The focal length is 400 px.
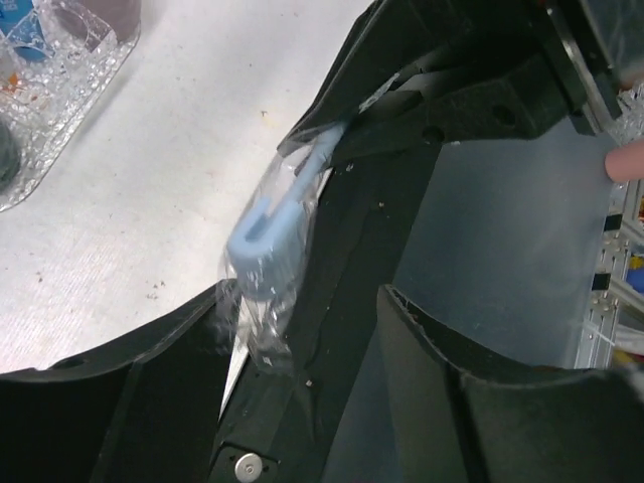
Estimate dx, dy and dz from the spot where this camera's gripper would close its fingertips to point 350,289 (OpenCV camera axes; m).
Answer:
(0.043, 0.037, 0.344)

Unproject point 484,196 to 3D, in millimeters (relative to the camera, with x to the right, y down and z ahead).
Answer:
(252, -75, 603)

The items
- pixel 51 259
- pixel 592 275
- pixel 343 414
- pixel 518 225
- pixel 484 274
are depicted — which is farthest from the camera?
pixel 592 275

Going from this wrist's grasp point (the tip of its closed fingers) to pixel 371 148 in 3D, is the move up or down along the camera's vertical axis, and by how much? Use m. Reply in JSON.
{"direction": "up", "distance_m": 0.058}

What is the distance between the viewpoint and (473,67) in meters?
0.129

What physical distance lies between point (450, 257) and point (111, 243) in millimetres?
430

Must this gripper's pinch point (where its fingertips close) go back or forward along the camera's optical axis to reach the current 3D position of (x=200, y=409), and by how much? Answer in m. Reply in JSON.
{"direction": "back", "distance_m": 0.039}

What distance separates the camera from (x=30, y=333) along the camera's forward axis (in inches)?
14.19

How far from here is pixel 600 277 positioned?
26.91 inches

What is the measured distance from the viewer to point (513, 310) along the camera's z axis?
60.0cm

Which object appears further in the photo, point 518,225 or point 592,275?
point 592,275

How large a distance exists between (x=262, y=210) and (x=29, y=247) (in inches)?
13.61

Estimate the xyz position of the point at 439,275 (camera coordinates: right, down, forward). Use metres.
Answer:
(0.166, 0.041, 0.552)

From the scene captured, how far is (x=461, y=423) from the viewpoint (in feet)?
0.210

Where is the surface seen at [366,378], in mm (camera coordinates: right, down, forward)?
(58, 164, 488)

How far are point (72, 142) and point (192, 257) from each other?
0.536ft

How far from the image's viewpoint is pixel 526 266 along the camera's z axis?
622 millimetres

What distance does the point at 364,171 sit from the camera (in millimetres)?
522

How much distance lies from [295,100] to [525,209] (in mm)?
410

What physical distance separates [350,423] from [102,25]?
0.501 m

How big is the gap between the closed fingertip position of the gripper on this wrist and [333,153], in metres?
0.065

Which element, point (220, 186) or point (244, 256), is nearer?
point (244, 256)

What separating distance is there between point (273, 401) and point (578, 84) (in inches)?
16.34

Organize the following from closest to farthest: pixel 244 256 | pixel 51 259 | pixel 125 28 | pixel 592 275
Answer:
pixel 244 256 < pixel 51 259 < pixel 125 28 < pixel 592 275

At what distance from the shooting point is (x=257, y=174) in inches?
18.26

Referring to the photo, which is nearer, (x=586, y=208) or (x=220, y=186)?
(x=220, y=186)

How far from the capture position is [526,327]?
608mm
